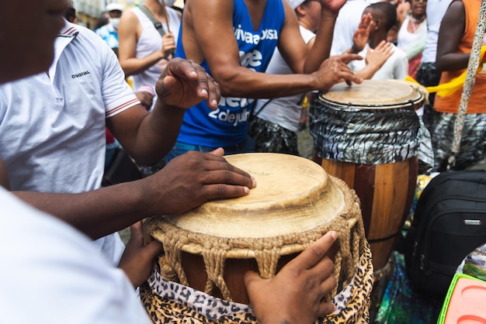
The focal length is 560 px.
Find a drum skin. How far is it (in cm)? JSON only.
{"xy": [261, 228], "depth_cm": 99.9}
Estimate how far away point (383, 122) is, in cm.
153.4
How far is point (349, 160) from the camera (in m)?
1.578
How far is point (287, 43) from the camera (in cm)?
187.5
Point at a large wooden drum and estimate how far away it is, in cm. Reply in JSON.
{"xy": [371, 152], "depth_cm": 155.0}
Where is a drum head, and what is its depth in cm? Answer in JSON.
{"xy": [269, 201], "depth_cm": 102.1}
